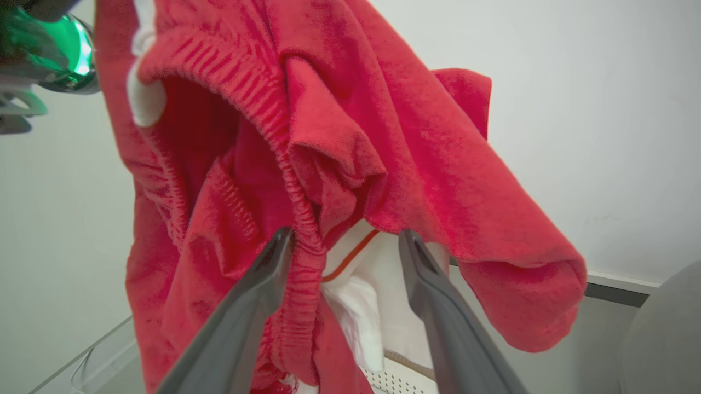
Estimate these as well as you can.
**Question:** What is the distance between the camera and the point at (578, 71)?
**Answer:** 42.3 cm

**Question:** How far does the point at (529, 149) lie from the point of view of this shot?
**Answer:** 52.3 cm

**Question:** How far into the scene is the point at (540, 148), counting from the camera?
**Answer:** 51.3 cm

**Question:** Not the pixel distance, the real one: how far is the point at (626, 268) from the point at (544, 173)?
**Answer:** 27.4 cm

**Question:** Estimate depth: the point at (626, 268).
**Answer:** 53.4 cm

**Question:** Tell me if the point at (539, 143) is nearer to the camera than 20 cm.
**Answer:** nope

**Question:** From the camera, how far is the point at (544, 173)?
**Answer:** 53.2 cm

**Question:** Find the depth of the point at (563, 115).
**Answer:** 46.6 cm

